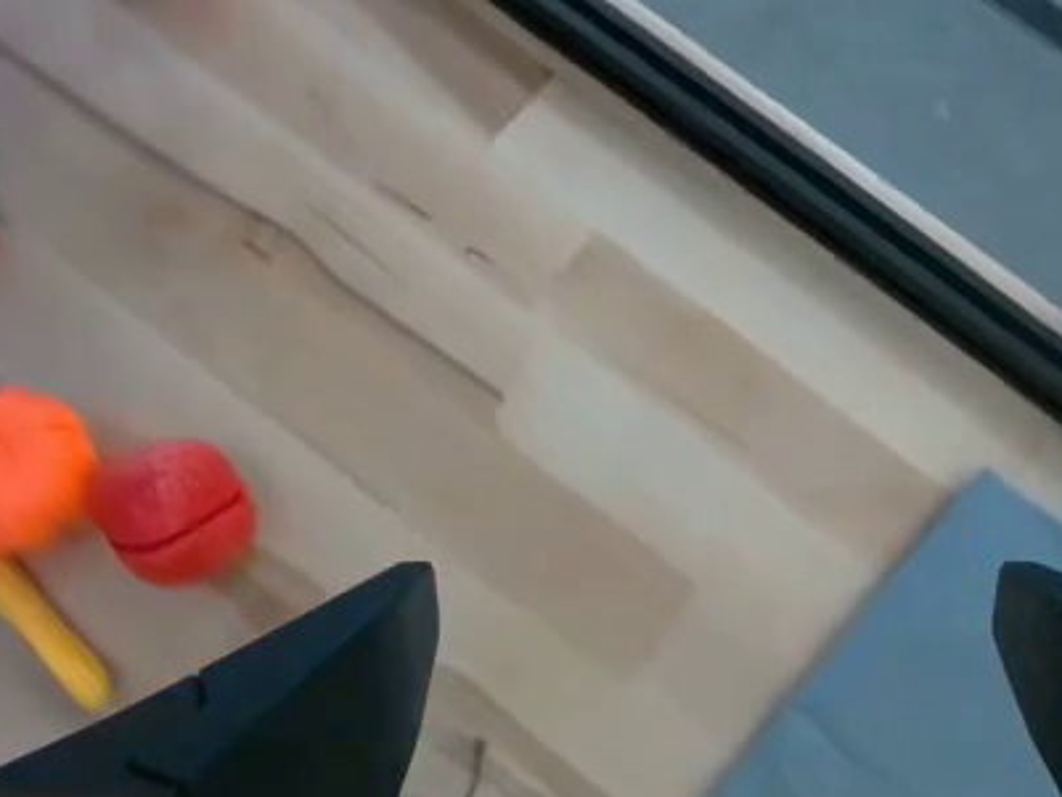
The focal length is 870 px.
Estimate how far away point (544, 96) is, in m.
0.35
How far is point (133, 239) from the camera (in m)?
0.31
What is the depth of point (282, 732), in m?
0.07
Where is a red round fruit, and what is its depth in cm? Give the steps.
Pixel: (173, 512)
Opposite edges: (149, 445), (197, 580)
Span in the image = √((197 − 149)² + (580 − 445)²) = 143 px
Real span ≈ 4.4 cm
Distance from the camera = focal length × real span / span in the image = 870 × 4.4 / 143 = 26.8 cm
